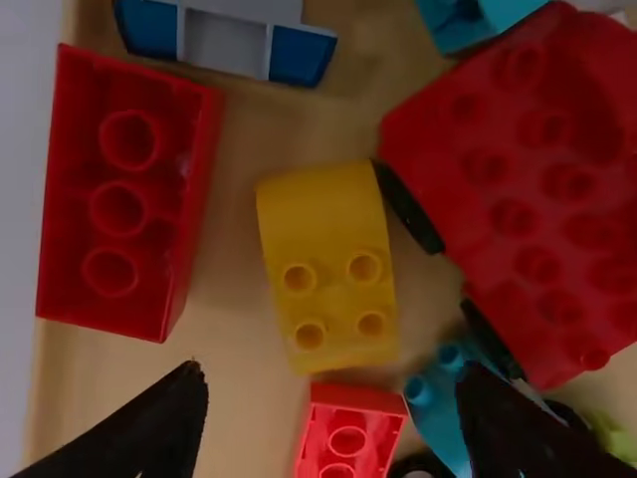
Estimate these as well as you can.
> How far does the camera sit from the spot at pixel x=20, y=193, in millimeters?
The spot at pixel x=20, y=193 sits about 111 mm away.
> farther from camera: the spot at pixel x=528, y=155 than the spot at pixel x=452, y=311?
no
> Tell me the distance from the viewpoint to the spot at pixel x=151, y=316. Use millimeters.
101 mm or so.
